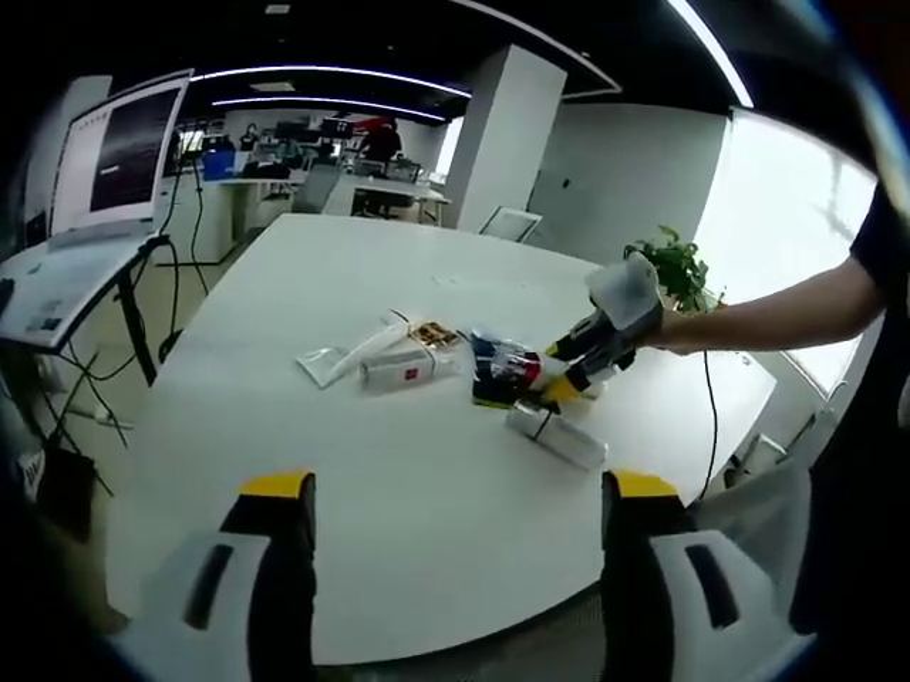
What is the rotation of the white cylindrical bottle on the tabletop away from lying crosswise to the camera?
About 36 degrees
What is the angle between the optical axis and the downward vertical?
About 59 degrees
